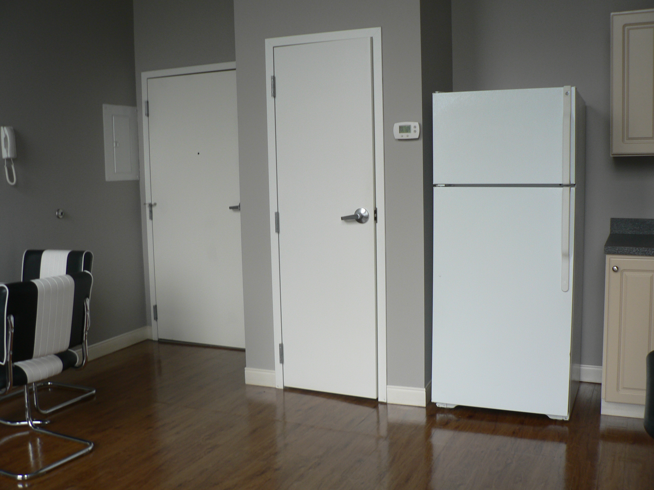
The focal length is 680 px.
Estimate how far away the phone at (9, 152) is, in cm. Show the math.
Edge pixels: (6, 126), (11, 185)
Physical size across the line of sight ≈ 35.7 cm
Apparent size = √((11 − 6)² + (185 − 126)²) = 59 px
Depth = focal length × physical size / apparent size = 680 × 35.7 / 59 = 411.5 cm
